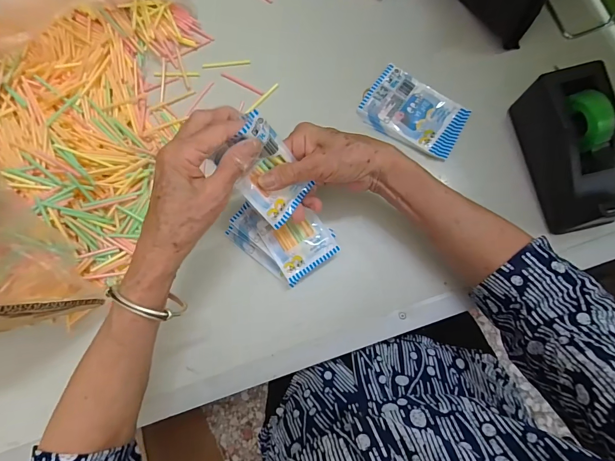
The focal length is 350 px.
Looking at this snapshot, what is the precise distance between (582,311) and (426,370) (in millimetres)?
173

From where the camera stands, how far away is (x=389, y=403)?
0.33m

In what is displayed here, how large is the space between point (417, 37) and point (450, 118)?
12.7 cm

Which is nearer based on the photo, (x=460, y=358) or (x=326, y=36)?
(x=460, y=358)

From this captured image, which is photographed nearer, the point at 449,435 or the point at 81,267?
the point at 449,435

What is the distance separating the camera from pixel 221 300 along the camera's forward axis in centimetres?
39.9

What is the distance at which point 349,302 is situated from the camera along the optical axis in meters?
0.40

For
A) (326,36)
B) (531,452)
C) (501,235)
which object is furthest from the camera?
(326,36)

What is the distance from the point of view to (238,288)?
40.0 centimetres

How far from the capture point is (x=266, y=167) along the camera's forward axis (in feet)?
1.06

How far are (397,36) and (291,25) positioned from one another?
0.15m

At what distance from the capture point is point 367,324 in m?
0.39

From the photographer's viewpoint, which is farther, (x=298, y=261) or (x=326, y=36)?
(x=326, y=36)

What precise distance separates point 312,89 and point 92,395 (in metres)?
0.46

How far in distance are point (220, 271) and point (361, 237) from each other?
168 mm

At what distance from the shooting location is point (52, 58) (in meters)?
0.44

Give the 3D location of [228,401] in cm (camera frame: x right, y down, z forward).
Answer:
(-22.7, 49.3, 100.2)

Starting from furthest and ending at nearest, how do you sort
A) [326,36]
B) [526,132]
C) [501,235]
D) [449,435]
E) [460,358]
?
[326,36]
[460,358]
[526,132]
[501,235]
[449,435]

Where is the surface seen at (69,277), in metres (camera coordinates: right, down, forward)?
(-0.258, 0.052, 0.379)

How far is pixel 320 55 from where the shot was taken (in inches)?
19.79

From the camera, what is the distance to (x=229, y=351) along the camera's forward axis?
1.286 ft

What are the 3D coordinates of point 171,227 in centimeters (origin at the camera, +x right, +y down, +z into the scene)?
(-10.0, -0.2, 25.5)

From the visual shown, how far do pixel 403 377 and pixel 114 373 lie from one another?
0.28 m
